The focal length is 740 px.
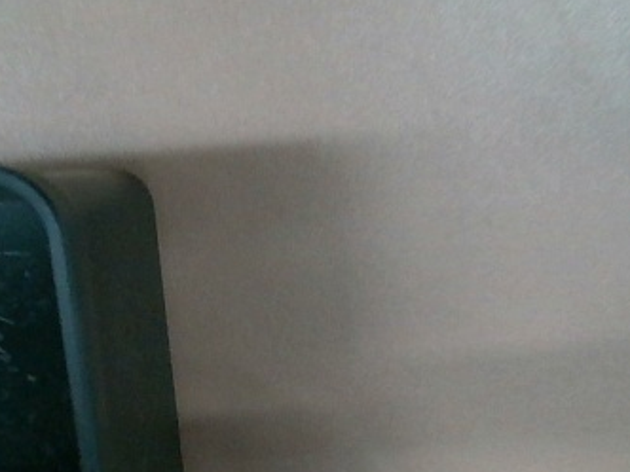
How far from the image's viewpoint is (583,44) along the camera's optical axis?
0.710 ft

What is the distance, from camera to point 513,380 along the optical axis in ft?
0.77

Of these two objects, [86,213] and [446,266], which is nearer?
[86,213]

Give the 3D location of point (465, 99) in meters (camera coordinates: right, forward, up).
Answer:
(0.043, 0.220, 0.039)

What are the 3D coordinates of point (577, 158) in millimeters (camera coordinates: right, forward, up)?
(76, 222, 22)

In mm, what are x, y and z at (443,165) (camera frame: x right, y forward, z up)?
(38, 224, 20)

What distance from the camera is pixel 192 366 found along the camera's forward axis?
236 millimetres

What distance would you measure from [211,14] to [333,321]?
0.327 ft

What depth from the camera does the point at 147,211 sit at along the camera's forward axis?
8.36 inches

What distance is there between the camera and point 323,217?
0.747ft

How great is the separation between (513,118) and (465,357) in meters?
0.07

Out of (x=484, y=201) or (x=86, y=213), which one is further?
(x=484, y=201)

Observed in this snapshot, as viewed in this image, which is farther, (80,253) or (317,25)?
(317,25)

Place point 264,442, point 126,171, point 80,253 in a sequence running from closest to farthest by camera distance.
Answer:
1. point 80,253
2. point 126,171
3. point 264,442

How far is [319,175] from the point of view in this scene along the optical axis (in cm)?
22.5

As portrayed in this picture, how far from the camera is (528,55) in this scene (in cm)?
21.8

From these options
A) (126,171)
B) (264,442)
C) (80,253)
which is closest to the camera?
(80,253)

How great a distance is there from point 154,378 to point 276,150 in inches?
3.01

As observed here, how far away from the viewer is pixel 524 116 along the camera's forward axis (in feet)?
0.72

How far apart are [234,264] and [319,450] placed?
69 mm

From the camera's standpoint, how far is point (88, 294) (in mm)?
147

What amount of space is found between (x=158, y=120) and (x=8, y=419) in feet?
0.35

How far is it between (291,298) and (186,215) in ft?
0.14
